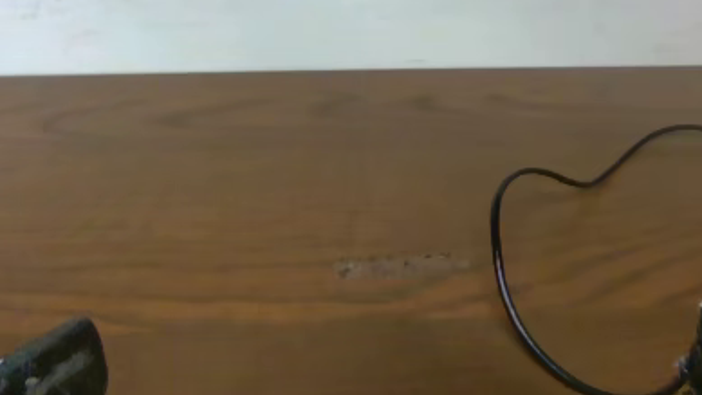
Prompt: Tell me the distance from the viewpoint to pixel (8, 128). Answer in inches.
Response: 20.1 in

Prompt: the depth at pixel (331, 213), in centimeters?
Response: 40.6 cm

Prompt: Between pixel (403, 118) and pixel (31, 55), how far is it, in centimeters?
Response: 37.9 cm

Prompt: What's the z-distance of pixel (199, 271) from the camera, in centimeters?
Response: 36.0 cm

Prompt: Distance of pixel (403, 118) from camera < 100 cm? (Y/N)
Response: Y

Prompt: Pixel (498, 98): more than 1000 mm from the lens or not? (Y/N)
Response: N

